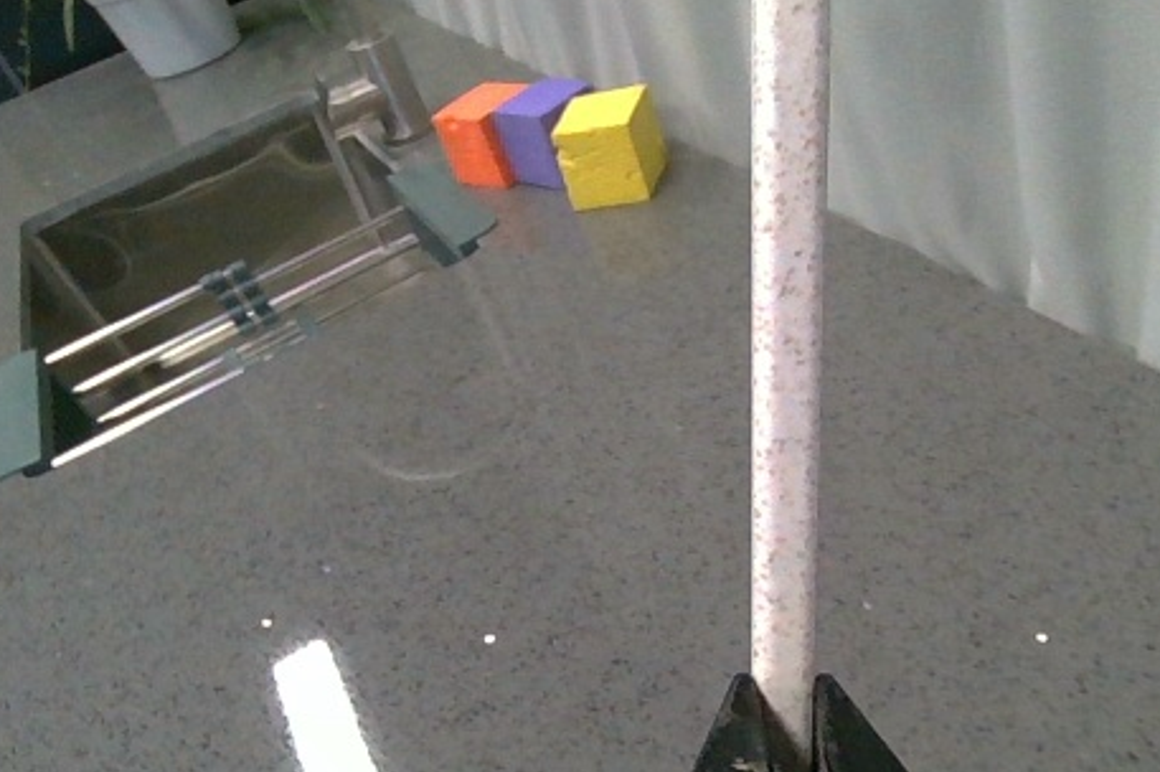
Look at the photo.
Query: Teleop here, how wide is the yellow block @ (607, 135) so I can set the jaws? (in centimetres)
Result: 7.4 cm
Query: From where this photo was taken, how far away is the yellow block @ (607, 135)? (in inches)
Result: 26.8 in
